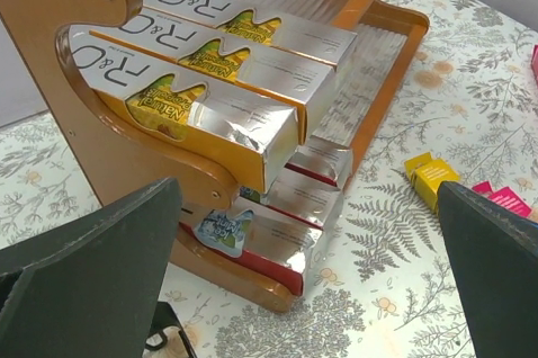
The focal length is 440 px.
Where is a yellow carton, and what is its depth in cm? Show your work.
Location: (427, 171)
Opposite edges: (416, 191), (447, 163)
Span in the image = sqrt((447 - 416)**2 + (191 - 163)**2) = 42 px
Physical span ~ 4.5 cm
Distance from the camera = focal length * physical span / span in the image = 440 * 4.5 / 42 = 47.1 cm
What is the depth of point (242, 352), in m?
0.368
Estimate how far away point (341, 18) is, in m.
0.435
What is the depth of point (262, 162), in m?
0.266
